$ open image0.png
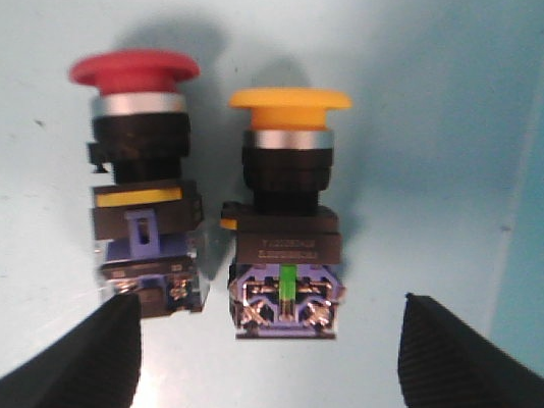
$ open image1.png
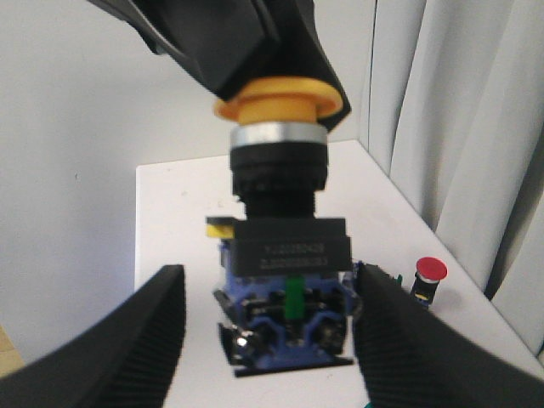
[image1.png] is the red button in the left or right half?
right
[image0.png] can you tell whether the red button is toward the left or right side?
left
